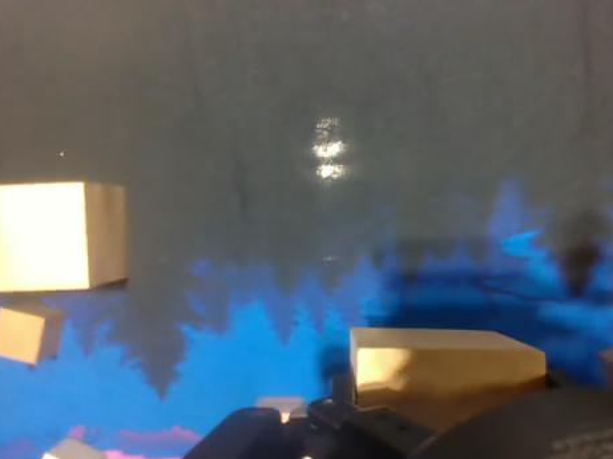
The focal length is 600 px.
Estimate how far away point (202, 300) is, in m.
0.401
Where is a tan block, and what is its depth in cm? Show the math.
Location: (29, 323)
Opposite edges: (21, 361), (34, 304)
Size in pixels = √((34 - 21)² + (361 - 304)²) = 58 px
Physical size ≈ 3.6 cm
Distance = focal length · physical size / size in pixels = 600 · 3.6 / 58 = 37.2 cm
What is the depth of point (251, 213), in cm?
39.6
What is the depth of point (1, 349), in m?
0.375
